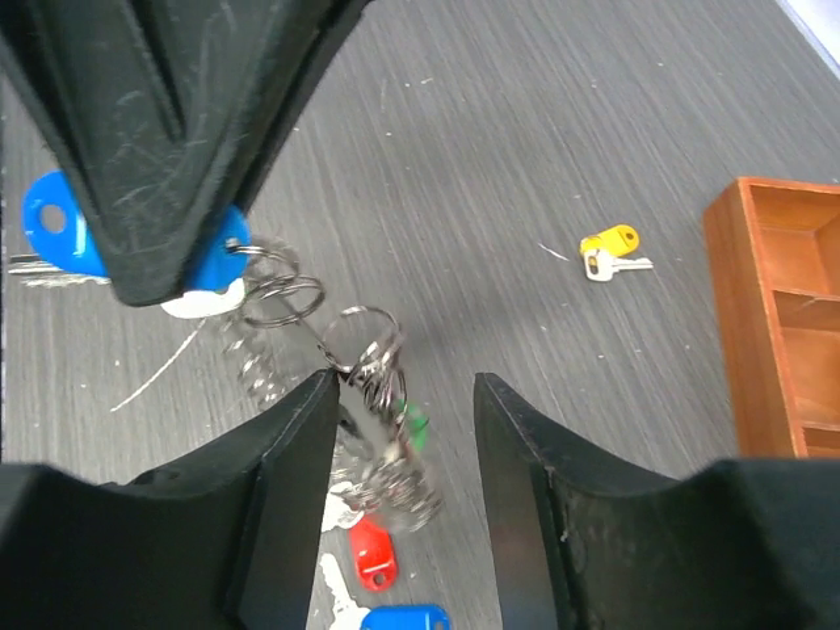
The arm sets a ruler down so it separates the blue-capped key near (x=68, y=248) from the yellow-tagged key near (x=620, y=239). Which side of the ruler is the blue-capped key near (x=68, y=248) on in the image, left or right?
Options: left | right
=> left
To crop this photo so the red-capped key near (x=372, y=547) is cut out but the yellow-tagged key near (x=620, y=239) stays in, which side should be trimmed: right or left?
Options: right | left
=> left
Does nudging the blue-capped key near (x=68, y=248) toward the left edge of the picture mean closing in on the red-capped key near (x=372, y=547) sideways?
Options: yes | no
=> no
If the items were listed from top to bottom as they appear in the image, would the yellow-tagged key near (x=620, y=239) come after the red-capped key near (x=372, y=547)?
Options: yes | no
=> no
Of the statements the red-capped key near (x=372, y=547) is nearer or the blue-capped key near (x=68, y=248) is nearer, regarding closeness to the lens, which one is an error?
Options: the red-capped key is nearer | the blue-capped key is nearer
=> the red-capped key is nearer
